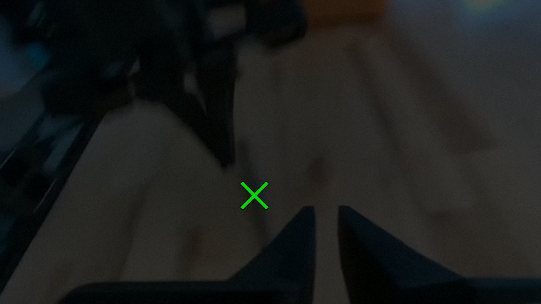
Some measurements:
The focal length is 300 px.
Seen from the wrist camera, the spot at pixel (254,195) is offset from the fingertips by 5.0cm left.
